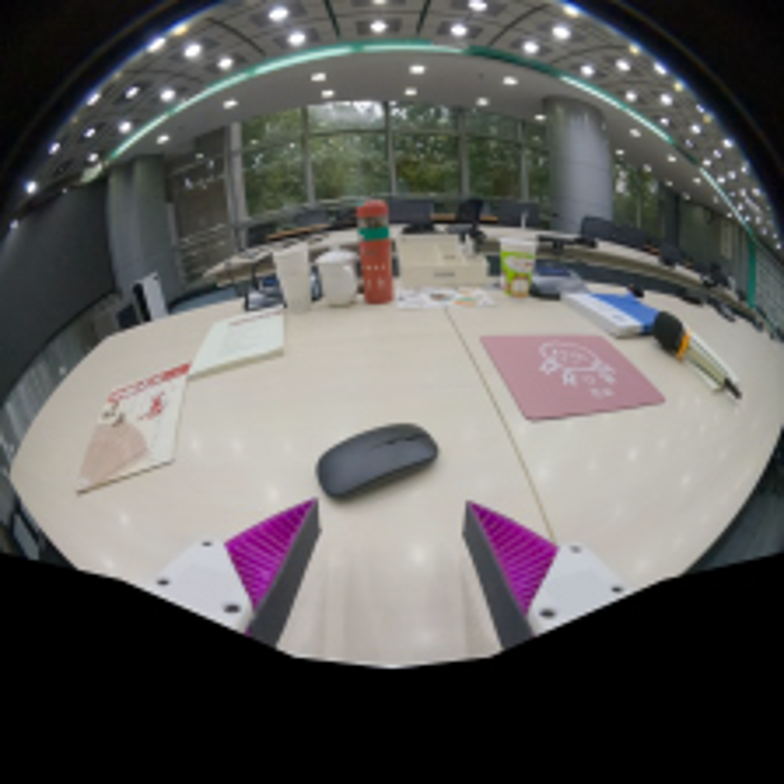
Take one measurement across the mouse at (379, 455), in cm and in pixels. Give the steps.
Physical size ≈ 10.8 cm
Edge pixels: (318, 481), (429, 436)
Size in the image = √((429 - 318)² + (481 - 436)²) = 120 px
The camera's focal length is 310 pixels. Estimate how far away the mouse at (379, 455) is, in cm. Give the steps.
Distance from the camera = focal length · physical size / size in the image = 310 · 10.8 / 120 = 27.9 cm
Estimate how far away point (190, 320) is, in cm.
73.1
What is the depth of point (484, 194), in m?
4.598
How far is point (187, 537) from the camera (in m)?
0.208
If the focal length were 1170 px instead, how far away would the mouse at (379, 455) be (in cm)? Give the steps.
Distance from the camera = focal length · physical size / size in the image = 1170 · 10.8 / 120 = 105.3 cm
